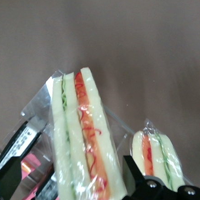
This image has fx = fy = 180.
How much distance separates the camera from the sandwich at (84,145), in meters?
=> 0.150 meters
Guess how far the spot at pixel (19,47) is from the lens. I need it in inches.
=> 13.5 inches
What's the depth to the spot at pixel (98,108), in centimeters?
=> 17.4 centimeters
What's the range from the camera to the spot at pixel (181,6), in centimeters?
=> 36.3 centimeters
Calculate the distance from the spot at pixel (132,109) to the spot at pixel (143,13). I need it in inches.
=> 7.7 inches
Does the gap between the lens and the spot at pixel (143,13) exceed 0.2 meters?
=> Yes
